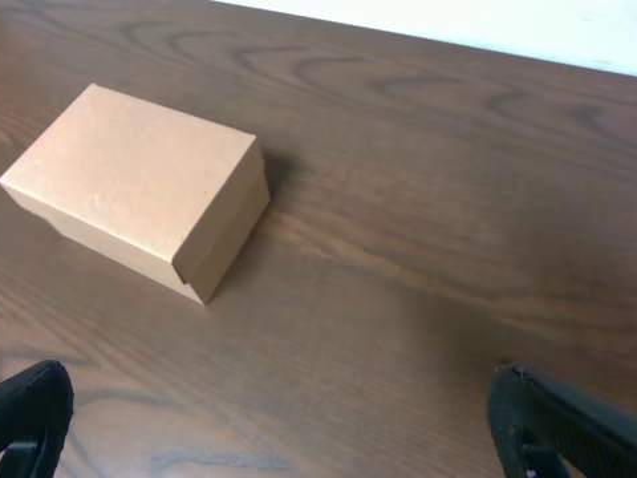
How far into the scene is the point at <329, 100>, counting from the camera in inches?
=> 20.7
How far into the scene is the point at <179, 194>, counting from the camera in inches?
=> 13.3
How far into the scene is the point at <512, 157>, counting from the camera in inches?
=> 18.7
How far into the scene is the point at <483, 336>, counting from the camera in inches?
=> 15.0
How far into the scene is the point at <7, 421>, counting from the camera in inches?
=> 2.7
